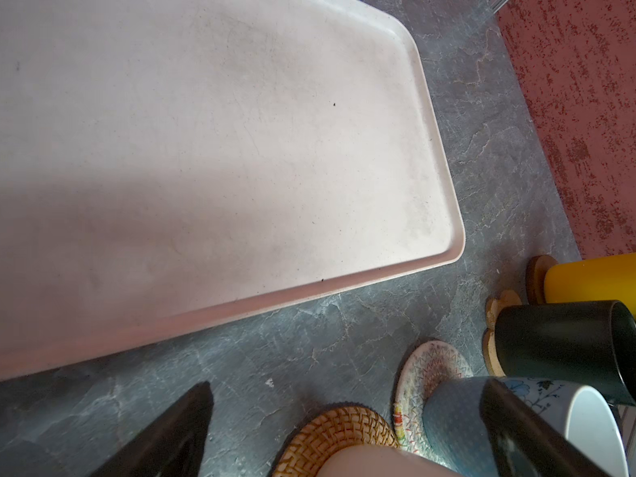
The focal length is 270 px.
Tell me whether the jaws would still fall short of the yellow cup at <603, 280> once pushed 30cm along their axis. True or false?
false
How far left/right must the TCP travel to sit in line with the yellow cup at <603, 280>?
29.5cm to the right
how far in front of the tool tip is the wooden disc at <535, 276>, along the approach
~24.3cm
Is it a move to the right to line the TCP up with the wooden disc at <535, 276>? True or false?
true
